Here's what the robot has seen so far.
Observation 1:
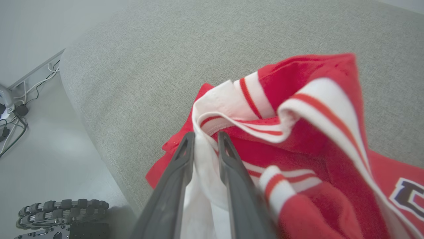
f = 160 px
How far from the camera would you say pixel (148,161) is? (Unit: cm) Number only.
18.5
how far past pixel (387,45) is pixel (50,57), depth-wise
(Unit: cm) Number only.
61.1
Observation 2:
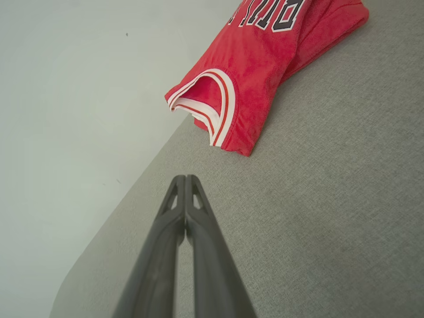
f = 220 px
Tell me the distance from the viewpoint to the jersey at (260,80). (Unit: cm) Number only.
24.9
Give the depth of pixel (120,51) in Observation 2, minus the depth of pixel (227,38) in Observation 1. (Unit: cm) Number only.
29.0
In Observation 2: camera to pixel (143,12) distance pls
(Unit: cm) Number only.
50.4
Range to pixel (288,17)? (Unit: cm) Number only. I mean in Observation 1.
22.7
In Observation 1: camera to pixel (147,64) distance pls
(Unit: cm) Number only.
25.0
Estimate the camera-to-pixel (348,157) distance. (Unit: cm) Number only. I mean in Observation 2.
18.3
